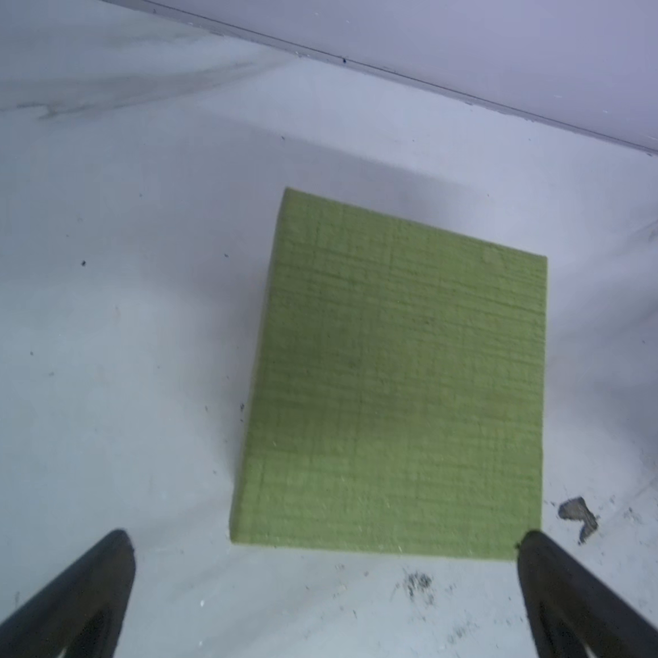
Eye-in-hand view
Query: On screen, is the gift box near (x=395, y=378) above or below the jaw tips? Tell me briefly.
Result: The gift box near (x=395, y=378) appears above the jaw tips in the image.
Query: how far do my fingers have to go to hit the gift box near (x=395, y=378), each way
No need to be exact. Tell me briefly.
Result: It's 26 millimeters right, 4 millimeters up and 69 millimeters forward.
